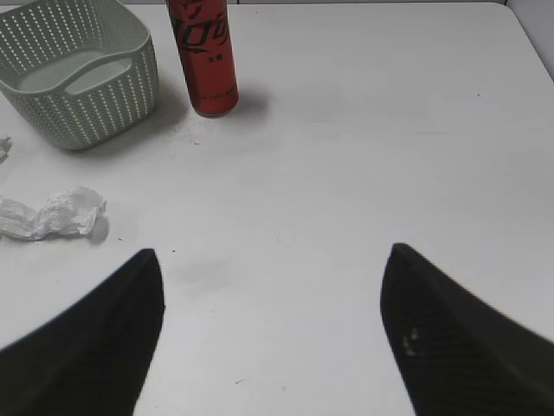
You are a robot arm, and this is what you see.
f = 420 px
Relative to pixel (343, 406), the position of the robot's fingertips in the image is higher.
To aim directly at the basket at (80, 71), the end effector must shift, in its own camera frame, up.
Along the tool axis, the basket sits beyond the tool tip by 29.6 centimeters.
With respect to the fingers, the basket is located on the left.
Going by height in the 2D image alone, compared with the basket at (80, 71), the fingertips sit lower.
